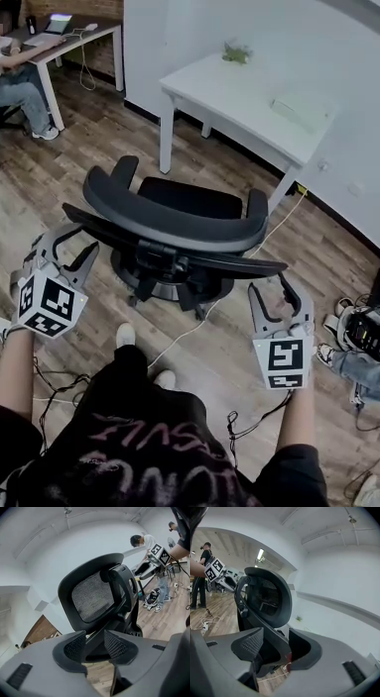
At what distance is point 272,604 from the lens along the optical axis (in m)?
0.188

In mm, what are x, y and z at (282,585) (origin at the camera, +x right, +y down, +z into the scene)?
(-6, -46, 150)

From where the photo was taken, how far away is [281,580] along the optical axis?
0.472 ft

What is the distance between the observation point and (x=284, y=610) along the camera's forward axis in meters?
0.179

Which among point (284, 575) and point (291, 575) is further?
point (284, 575)

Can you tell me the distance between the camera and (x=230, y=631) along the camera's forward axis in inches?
31.60

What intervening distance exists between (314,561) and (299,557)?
1.712 ft

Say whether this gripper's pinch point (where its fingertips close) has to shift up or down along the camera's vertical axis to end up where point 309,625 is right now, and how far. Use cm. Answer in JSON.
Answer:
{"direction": "down", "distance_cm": 52.2}

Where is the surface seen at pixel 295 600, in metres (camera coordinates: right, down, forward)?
(0.360, -0.042, 1.841)

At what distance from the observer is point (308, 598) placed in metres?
1.528

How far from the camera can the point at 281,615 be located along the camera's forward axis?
179mm

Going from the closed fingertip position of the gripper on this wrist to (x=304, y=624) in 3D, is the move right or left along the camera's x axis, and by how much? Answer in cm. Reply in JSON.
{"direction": "right", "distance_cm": 52.9}

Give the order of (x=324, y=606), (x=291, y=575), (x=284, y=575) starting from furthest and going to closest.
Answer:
(x=284, y=575) → (x=291, y=575) → (x=324, y=606)

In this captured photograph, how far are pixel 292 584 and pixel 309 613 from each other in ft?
3.171

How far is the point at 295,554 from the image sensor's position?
58.40 inches

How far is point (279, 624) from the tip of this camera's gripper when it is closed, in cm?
8.4

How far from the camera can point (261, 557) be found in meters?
2.647

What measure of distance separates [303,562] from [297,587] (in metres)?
0.978

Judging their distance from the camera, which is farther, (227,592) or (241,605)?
(227,592)

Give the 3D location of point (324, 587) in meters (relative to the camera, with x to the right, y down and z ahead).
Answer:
(0.881, -0.306, 1.103)

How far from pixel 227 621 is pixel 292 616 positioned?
74.49 inches

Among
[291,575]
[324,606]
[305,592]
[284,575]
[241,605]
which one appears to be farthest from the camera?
[284,575]

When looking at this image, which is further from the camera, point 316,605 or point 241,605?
point 316,605

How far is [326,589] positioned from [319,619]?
26.04 inches

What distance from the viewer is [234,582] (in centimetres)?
24.6

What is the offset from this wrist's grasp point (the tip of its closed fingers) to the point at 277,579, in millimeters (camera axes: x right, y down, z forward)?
(3, -111, 36)

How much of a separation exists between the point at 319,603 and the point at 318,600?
69mm
